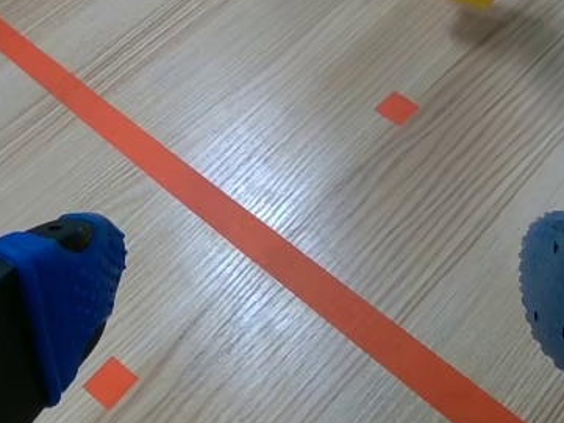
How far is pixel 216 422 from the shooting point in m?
0.278

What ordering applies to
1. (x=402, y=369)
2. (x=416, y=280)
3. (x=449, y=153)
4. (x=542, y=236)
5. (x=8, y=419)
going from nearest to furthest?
1. (x=8, y=419)
2. (x=542, y=236)
3. (x=402, y=369)
4. (x=416, y=280)
5. (x=449, y=153)

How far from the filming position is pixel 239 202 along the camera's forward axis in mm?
342

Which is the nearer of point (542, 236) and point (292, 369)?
point (542, 236)

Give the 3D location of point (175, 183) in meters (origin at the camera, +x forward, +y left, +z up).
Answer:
(0.355, 0.061, 0.016)

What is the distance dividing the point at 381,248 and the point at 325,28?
0.169 metres

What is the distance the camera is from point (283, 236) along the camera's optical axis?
0.326 meters

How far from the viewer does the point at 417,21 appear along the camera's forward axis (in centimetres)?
39.8

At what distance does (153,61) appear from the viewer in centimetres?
41.4

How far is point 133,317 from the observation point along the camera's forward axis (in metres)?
0.312

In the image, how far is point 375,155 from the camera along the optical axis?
0.346m

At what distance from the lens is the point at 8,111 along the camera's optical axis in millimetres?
408

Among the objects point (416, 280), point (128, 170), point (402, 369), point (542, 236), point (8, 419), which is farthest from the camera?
point (128, 170)

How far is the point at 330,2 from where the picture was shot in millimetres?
421

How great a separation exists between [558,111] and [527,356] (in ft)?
0.482

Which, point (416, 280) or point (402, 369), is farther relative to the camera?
point (416, 280)

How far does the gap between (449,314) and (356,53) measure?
0.597 feet

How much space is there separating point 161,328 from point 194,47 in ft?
0.662

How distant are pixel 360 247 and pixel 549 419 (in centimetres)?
11.6

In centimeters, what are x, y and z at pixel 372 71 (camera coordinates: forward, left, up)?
(38.1, -5.6, 8.7)

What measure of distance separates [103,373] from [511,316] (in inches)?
7.74

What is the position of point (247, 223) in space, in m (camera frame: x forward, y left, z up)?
(0.333, 0.019, -0.007)

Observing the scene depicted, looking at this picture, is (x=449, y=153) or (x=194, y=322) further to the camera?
(x=449, y=153)
